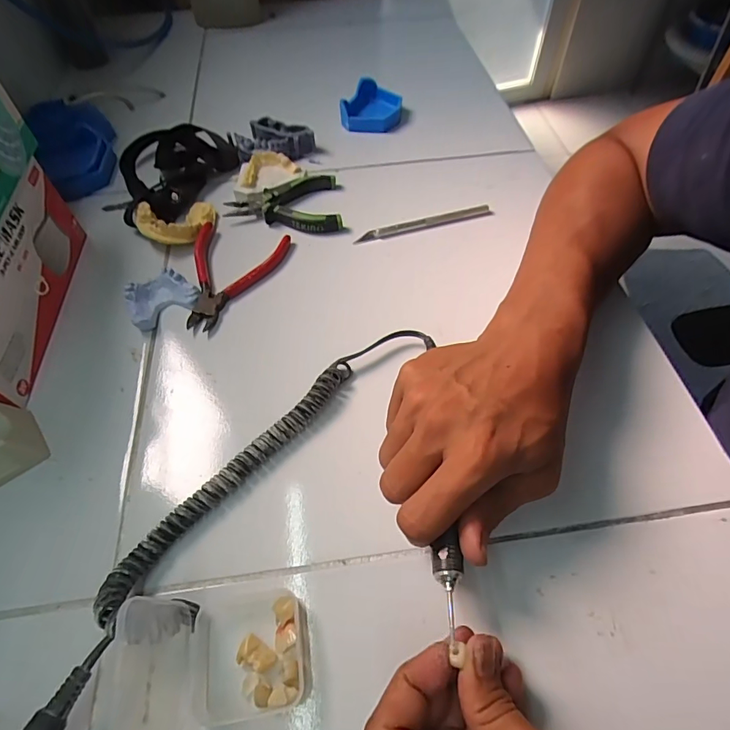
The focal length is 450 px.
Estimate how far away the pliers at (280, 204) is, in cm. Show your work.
Opposite edges: (224, 214), (340, 215)
True span across the view ~ 11.7 cm
Span in the image = sqrt((340 - 224)**2 + (215 - 214)**2) = 116 px
Depth = focal length * true span / span in the image = 450 * 11.7 / 116 = 45.4 cm
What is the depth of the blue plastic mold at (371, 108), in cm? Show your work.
Opposite edges: (339, 105), (402, 105)
True span across the view ~ 7.8 cm
Span in the image = 402 - 339 = 63 px
Depth = focal length * true span / span in the image = 450 * 7.8 / 63 = 55.7 cm
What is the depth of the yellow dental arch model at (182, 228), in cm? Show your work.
Opposite edges: (133, 220), (216, 221)
True span across the view ~ 8.1 cm
Span in the image = sqrt((216 - 133)**2 + (221 - 220)**2) = 83 px
Depth = focal length * true span / span in the image = 450 * 8.1 / 83 = 43.9 cm
